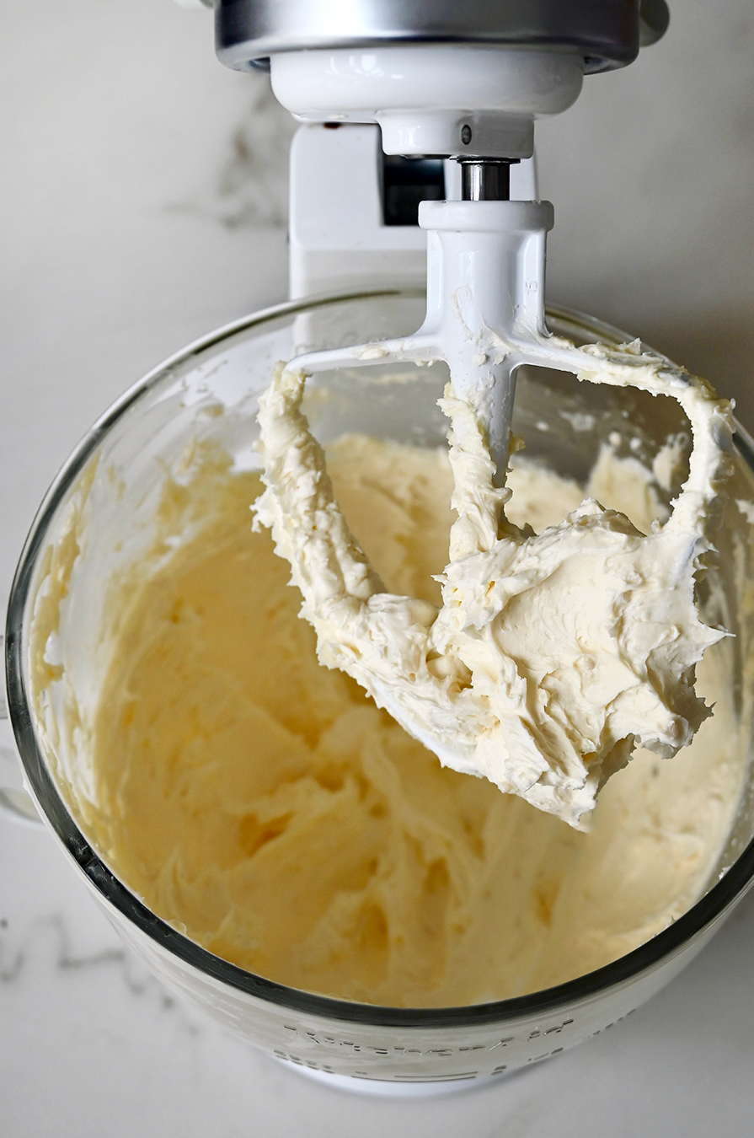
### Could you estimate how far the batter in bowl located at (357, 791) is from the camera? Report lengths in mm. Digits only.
505

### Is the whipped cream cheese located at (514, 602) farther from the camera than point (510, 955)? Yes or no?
no

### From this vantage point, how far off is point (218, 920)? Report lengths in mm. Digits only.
468

